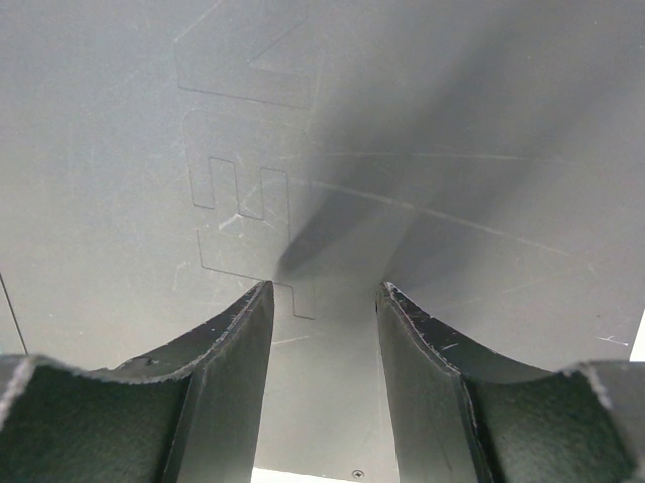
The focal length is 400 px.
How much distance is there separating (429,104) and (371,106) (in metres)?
0.019

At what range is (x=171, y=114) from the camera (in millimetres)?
144

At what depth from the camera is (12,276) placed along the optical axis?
18.5cm

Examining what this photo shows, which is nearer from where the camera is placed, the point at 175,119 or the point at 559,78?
the point at 559,78

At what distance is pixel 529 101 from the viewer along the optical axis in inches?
4.83

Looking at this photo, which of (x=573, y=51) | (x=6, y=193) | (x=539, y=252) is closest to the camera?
(x=573, y=51)

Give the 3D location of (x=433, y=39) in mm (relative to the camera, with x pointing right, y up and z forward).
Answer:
(33, 64, 122)

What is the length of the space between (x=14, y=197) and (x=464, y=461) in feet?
0.652

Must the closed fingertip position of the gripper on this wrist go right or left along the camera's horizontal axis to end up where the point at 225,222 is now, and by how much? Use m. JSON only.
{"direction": "left", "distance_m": 0.039}

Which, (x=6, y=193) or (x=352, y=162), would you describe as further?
(x=6, y=193)

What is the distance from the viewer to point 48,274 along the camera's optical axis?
0.592 ft

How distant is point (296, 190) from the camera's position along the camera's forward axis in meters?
0.146

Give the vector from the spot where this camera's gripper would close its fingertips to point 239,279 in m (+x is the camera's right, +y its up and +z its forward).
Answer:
(-0.035, 0.002, 0.013)

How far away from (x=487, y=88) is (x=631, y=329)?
0.100 metres

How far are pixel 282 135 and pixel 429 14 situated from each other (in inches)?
2.38

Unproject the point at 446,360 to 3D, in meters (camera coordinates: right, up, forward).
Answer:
(0.023, -0.022, 0.075)

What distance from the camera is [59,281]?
0.592 ft

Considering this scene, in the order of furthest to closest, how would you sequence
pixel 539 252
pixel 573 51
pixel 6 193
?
pixel 6 193, pixel 539 252, pixel 573 51

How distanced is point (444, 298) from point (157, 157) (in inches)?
4.81

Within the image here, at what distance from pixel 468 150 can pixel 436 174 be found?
0.041 ft

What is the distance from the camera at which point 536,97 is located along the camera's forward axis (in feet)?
0.400

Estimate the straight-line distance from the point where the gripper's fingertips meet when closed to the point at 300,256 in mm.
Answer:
16

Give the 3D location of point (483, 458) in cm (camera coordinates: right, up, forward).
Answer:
(2.3, -3.1, 5.7)

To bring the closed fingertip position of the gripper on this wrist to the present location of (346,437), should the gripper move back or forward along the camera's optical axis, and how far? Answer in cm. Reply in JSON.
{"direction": "forward", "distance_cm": 3.0}

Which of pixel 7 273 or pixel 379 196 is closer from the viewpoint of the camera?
pixel 379 196

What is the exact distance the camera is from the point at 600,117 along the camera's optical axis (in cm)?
12.1

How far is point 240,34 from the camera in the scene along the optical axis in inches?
5.16
